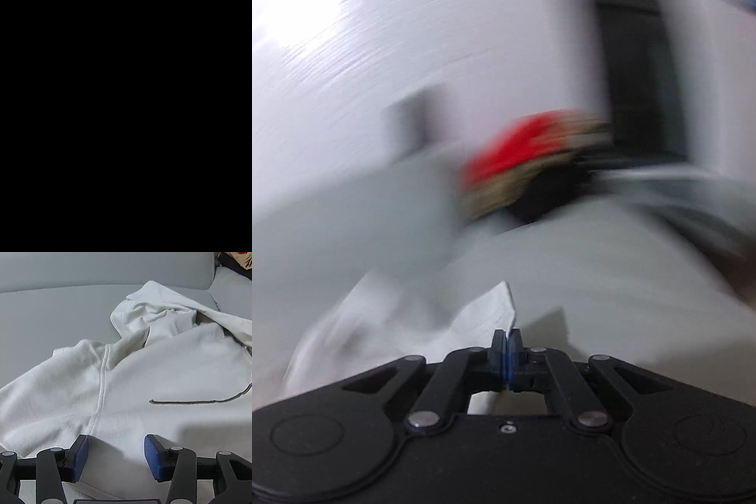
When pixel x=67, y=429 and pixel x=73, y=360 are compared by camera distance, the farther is pixel x=73, y=360.
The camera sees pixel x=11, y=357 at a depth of 27.6 centimetres.
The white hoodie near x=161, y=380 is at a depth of 22.6 centimetres.
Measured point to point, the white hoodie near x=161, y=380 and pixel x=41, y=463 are 16.4 centimetres apart.
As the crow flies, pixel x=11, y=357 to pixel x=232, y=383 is 28.7 centimetres.
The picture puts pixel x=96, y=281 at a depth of 53.1 centimetres.
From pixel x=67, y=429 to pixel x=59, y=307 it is 32.2 centimetres.
